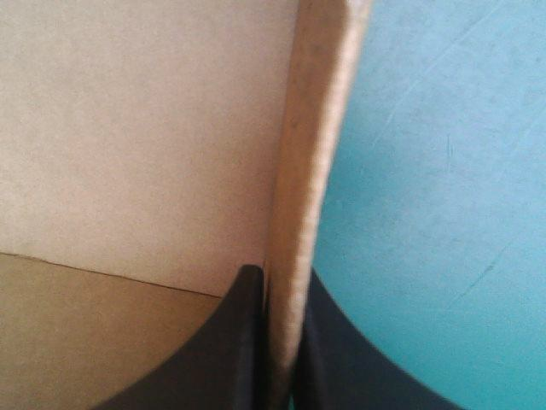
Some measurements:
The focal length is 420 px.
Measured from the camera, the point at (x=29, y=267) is 7.3 inches away.
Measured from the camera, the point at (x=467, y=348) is 7.4 inches away.
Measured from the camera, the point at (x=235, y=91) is 6.4 inches away.
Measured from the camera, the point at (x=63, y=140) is 6.8 inches away.
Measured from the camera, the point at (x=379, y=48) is 6.1 inches away.
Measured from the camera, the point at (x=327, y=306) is 3.7 inches away.
